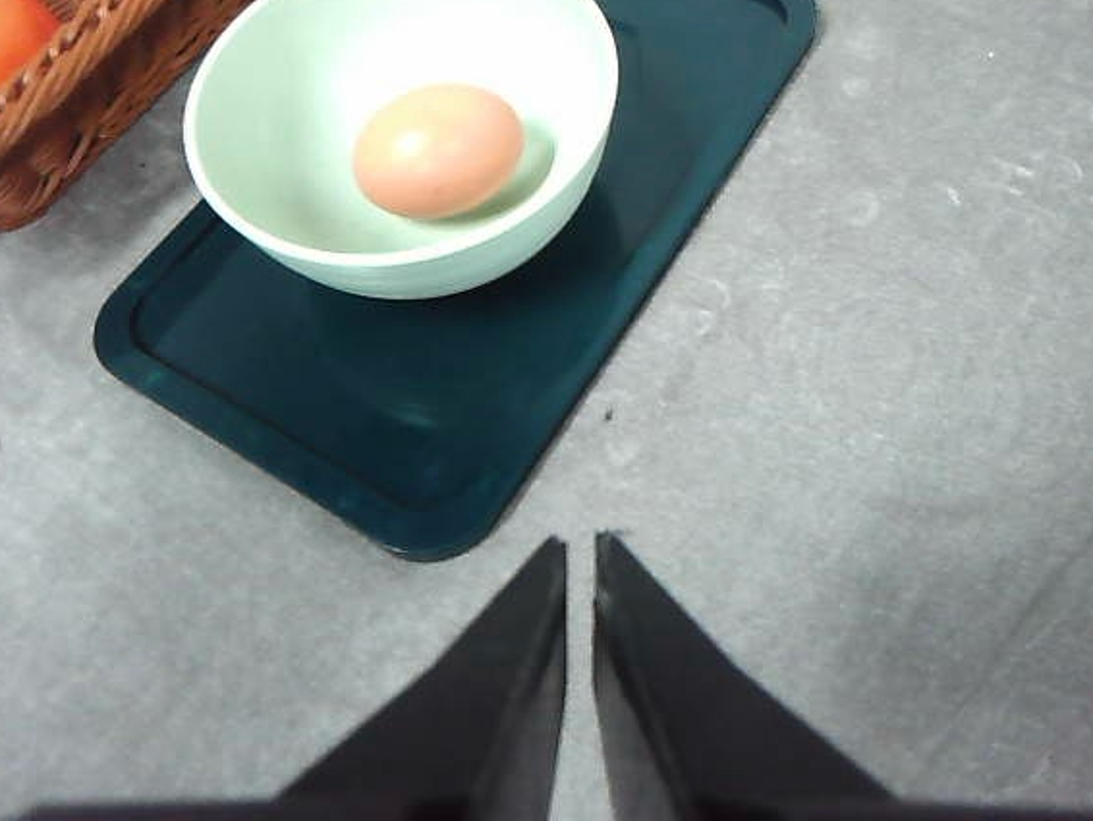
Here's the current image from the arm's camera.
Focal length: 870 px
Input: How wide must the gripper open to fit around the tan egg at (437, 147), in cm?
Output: About 5.6 centimetres across.
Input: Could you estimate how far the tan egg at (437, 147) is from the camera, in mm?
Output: Its depth is about 286 millimetres.
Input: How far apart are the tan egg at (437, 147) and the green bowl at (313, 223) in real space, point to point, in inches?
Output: Close to 2.0 inches.
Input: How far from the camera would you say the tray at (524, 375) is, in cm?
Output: Maybe 28.5 centimetres.
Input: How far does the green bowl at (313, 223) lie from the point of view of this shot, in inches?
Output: The camera is 11.6 inches from the green bowl at (313, 223).
